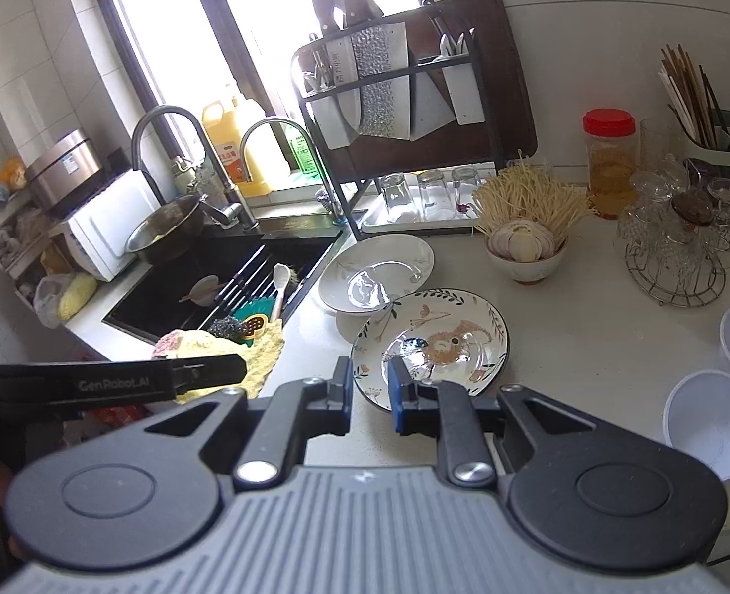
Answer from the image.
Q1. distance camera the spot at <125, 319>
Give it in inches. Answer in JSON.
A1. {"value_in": 35.4}

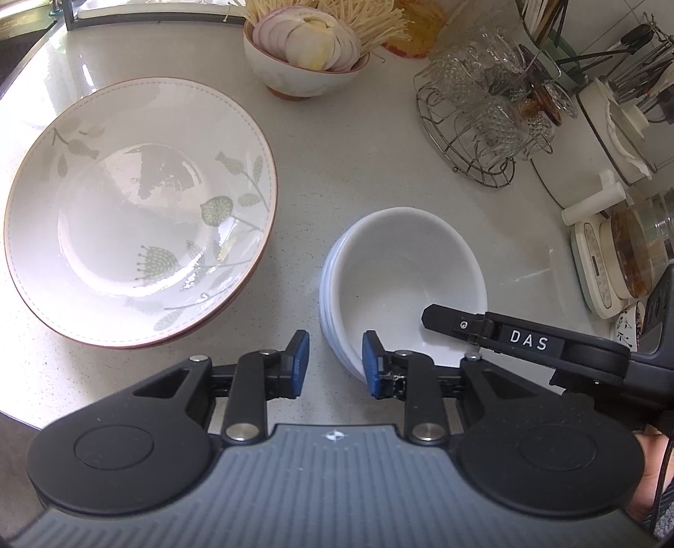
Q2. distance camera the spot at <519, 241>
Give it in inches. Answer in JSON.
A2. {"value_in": 13.6}

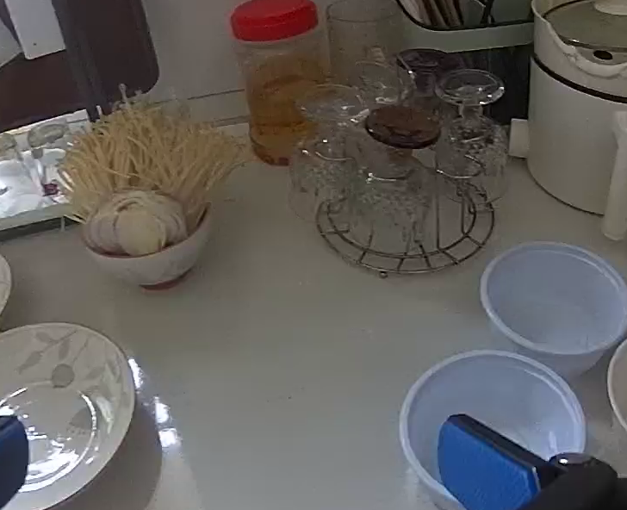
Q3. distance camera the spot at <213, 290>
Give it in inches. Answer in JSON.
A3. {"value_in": 22.1}

